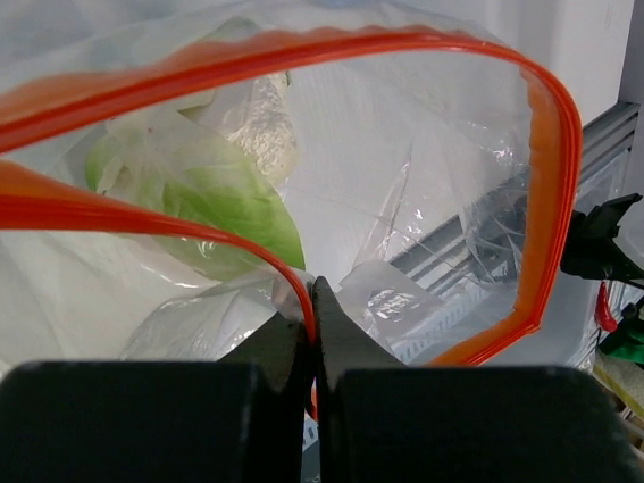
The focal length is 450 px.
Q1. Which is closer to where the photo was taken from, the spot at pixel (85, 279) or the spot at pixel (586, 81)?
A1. the spot at pixel (85, 279)

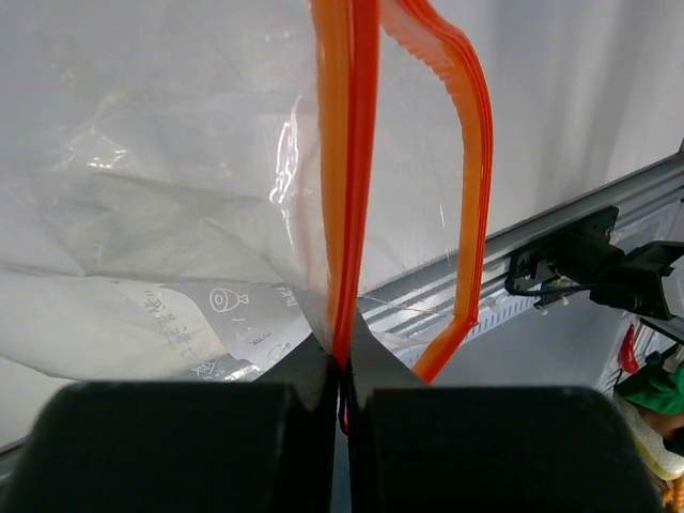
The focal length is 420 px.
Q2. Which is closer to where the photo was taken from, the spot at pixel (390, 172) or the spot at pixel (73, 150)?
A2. the spot at pixel (73, 150)

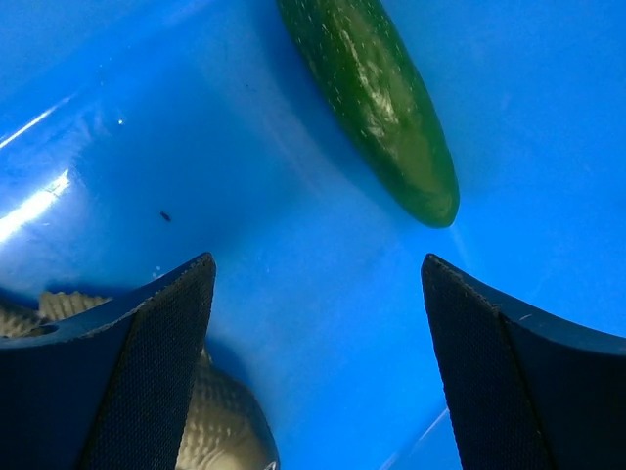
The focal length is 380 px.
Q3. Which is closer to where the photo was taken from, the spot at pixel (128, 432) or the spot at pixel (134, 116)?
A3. the spot at pixel (128, 432)

